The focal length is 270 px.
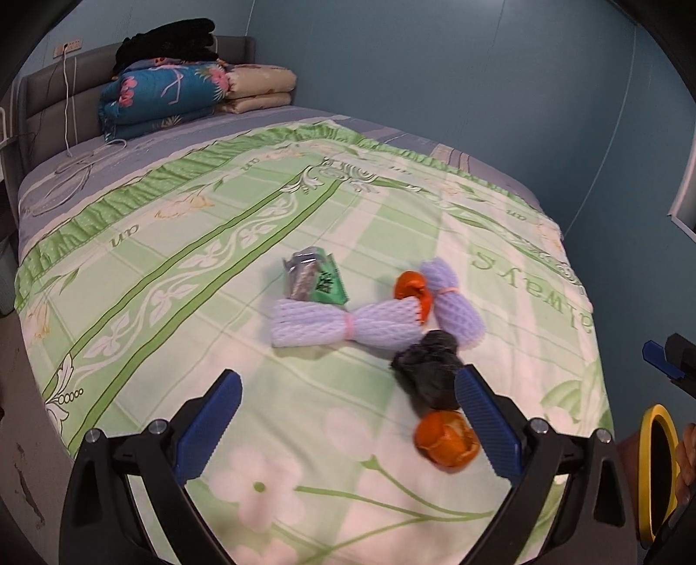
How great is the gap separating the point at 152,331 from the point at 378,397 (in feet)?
0.789

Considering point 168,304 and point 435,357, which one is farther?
point 168,304

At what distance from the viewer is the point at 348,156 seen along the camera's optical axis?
71.8 centimetres

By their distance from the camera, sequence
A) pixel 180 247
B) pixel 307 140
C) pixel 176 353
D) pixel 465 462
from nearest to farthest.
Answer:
pixel 465 462
pixel 176 353
pixel 180 247
pixel 307 140

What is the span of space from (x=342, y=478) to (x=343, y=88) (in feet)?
6.360

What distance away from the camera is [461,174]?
0.764 meters

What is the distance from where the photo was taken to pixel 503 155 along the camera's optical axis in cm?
121.6

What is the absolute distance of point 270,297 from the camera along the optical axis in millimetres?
299

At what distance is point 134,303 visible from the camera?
0.242 m

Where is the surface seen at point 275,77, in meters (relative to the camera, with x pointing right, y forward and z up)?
(-0.460, 1.230, 1.389)

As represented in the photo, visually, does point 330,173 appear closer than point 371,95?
Yes

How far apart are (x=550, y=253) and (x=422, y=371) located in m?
0.615

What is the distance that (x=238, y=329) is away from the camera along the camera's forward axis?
25.7cm

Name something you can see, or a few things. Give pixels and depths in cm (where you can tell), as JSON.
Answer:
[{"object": "bed", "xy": [174, 244], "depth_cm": 32.9}, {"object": "yellow-rimmed bin", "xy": [653, 470]}]

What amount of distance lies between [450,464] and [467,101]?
168.5cm

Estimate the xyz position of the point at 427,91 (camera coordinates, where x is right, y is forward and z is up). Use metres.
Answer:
(0.471, 1.194, 1.209)

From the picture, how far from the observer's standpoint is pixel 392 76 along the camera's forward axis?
3.981 ft

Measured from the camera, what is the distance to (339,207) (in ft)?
1.557
